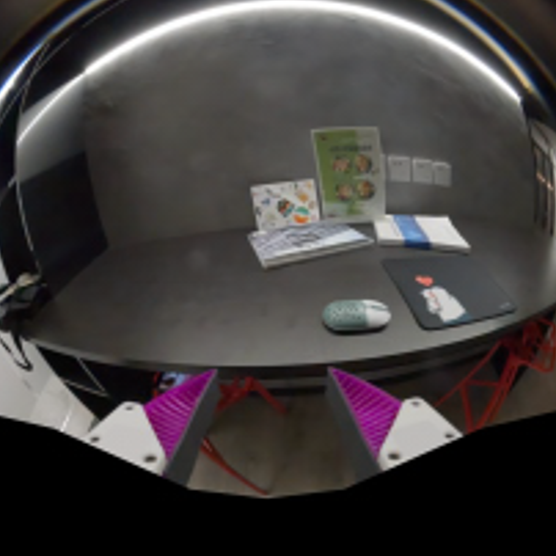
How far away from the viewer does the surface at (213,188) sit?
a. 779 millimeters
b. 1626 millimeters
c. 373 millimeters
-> a.
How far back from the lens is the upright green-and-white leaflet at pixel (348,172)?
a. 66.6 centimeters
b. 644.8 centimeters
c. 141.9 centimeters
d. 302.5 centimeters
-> a.
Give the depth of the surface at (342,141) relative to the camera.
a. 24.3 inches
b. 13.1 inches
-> a.
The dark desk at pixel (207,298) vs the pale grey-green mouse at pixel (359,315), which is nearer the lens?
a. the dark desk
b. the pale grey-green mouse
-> b.
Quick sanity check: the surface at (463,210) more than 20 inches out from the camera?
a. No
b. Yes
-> b.
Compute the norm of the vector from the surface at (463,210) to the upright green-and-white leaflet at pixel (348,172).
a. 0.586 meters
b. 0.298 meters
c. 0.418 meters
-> a.
